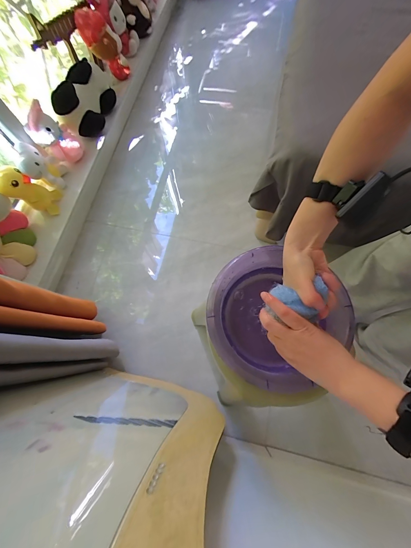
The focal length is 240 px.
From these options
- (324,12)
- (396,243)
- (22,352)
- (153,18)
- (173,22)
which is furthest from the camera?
(173,22)

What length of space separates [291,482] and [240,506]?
19.5 cm

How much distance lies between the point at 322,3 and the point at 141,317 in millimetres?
1354

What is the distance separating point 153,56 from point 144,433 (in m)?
1.967

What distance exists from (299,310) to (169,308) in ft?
2.483

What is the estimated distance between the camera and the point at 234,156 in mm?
1247

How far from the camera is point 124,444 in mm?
443

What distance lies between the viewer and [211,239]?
1128 millimetres

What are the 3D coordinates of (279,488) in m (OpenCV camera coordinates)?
(0.192, 0.556, 0.633)

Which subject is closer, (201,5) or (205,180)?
(205,180)

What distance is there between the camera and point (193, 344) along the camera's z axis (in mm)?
986

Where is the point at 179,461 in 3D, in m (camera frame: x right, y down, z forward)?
(-0.047, 0.334, 0.436)

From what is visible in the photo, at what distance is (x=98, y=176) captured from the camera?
121.4 centimetres

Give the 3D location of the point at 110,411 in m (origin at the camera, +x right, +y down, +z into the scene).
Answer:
(-0.221, 0.320, 0.568)

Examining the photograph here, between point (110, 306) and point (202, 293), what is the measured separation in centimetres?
39.0

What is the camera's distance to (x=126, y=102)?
130.6 centimetres

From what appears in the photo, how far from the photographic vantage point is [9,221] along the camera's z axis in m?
0.939

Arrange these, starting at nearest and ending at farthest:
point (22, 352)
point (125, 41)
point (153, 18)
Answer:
point (22, 352)
point (125, 41)
point (153, 18)

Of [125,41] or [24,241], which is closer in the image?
[24,241]

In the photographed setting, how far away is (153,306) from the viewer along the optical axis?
103.1cm

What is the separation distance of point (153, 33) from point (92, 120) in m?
0.807

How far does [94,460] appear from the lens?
0.390 metres

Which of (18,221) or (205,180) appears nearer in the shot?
(18,221)
